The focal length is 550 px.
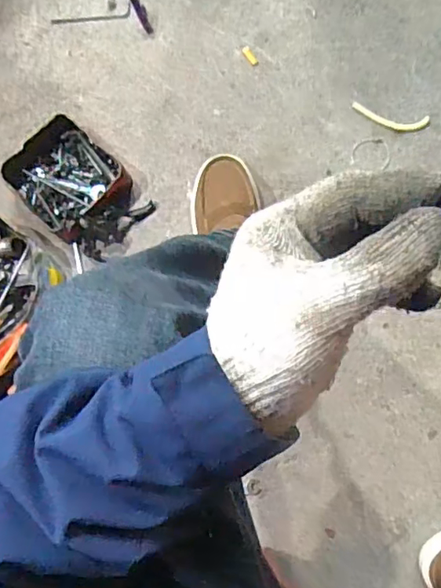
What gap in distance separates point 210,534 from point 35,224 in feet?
2.10

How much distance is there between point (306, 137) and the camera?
34.60 inches

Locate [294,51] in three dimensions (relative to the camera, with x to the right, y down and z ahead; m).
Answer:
(0.121, -0.391, 0.896)

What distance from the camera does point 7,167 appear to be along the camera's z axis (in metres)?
0.89

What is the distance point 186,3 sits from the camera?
92.5 cm

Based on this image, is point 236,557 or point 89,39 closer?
point 236,557

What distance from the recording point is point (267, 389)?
23.9 cm

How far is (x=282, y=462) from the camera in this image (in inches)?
31.70

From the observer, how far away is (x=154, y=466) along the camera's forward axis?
0.26 m

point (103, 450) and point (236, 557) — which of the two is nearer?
point (103, 450)

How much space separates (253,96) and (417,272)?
0.74m

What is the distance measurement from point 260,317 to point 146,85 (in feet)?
2.54

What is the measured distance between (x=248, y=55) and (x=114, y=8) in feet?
0.80

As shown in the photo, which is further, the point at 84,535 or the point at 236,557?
the point at 236,557

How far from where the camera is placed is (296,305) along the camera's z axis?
23.3 cm

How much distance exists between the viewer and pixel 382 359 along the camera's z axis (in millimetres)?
811

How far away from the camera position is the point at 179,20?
92.4 centimetres

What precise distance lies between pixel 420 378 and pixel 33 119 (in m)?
0.75

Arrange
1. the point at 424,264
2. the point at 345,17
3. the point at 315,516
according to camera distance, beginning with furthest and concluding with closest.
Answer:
the point at 345,17 > the point at 315,516 > the point at 424,264

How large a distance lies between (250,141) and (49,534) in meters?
0.73

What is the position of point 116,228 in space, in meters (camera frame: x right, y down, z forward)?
(-0.164, -0.102, 0.874)

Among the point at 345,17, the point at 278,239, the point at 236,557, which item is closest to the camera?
the point at 278,239

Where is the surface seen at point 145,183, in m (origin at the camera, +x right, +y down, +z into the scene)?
(-0.120, -0.177, 0.889)
